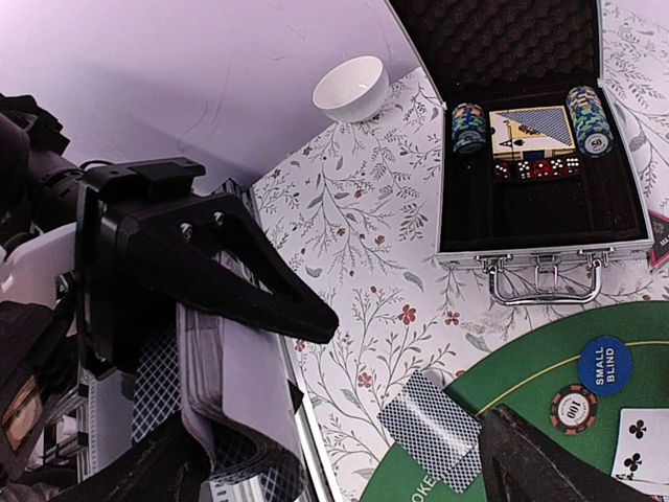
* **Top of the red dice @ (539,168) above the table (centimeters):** 2
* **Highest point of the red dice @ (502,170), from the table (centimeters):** 2
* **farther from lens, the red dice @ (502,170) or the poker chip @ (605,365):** red dice
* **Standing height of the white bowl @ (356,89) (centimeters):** 7
